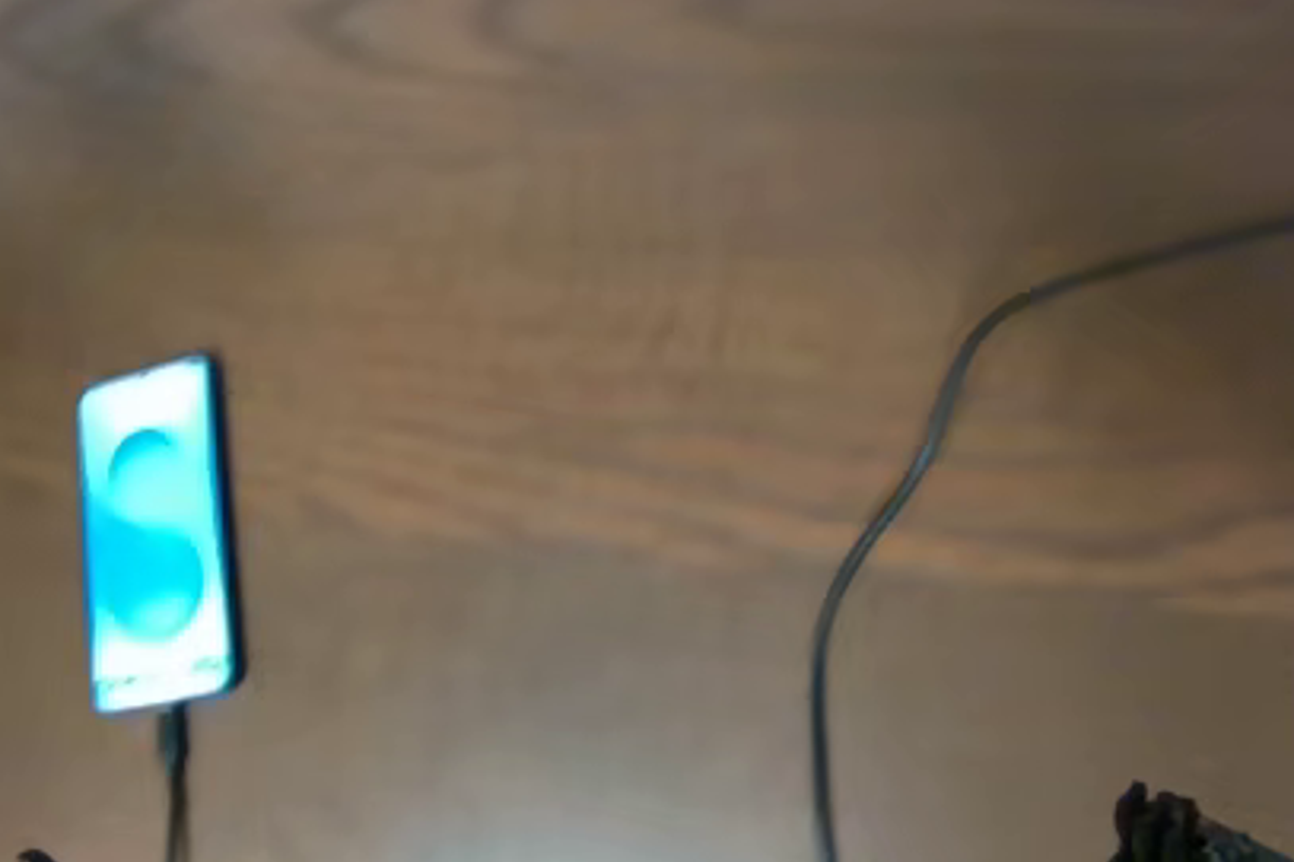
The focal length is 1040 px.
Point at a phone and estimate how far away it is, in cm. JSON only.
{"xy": [151, 415], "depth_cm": 48.4}
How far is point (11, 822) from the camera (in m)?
0.478
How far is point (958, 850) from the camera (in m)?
0.371
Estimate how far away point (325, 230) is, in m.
0.483
